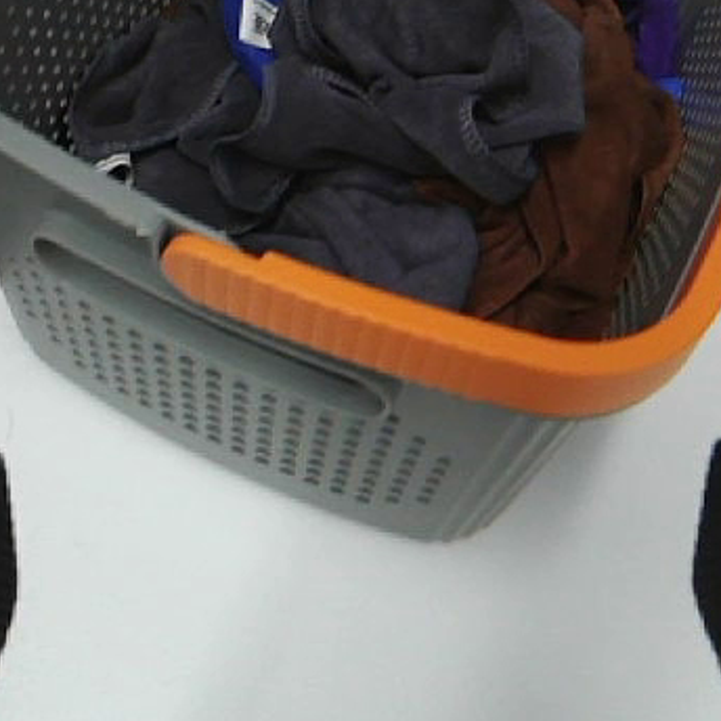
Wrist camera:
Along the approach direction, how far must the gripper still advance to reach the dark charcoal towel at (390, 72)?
13.2 inches
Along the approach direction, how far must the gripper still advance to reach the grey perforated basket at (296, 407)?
7.9 inches
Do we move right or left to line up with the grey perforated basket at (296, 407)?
left
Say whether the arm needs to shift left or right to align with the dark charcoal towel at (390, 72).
right
